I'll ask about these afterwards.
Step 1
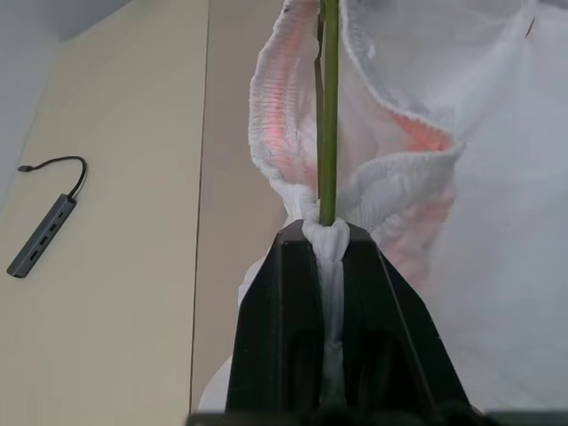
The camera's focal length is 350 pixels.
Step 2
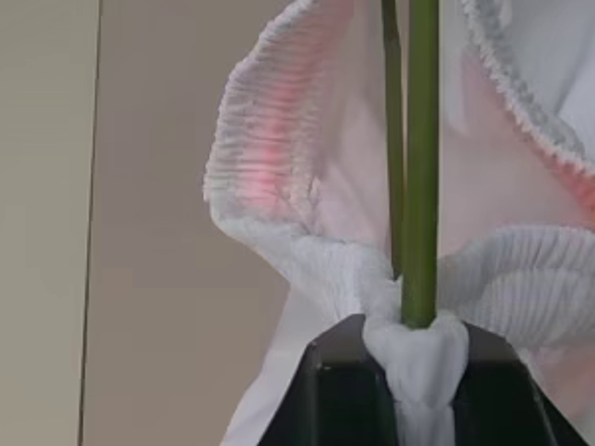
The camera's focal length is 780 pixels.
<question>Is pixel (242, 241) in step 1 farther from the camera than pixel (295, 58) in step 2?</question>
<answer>Yep.</answer>
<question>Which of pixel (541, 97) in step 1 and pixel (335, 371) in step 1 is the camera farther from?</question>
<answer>Pixel (541, 97) in step 1.</answer>
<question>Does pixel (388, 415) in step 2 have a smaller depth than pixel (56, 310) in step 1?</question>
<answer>Yep.</answer>
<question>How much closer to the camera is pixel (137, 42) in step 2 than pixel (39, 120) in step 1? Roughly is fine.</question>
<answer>149 millimetres.</answer>
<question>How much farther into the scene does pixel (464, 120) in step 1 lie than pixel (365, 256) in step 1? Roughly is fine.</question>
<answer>Roughly 175 millimetres.</answer>
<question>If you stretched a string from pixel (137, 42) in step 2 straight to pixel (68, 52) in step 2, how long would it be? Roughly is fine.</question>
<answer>Roughly 55 millimetres.</answer>
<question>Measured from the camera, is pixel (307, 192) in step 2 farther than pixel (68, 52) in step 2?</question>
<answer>Nope.</answer>
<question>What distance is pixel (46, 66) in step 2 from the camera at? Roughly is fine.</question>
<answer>Roughly 495 millimetres.</answer>
